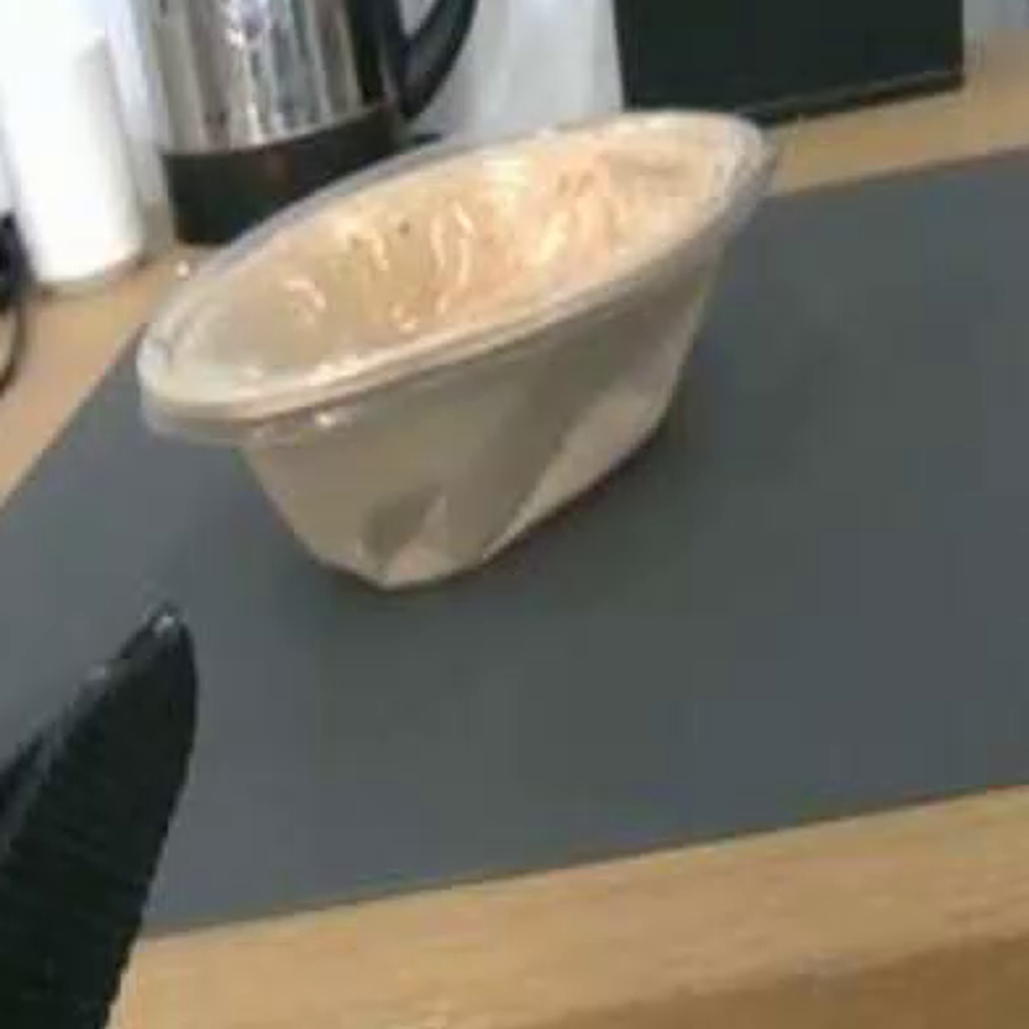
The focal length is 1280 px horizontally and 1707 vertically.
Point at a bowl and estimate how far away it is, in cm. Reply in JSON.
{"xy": [447, 342], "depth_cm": 30.7}
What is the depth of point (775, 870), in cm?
24.3
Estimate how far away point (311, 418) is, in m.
0.306
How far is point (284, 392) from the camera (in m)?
0.303
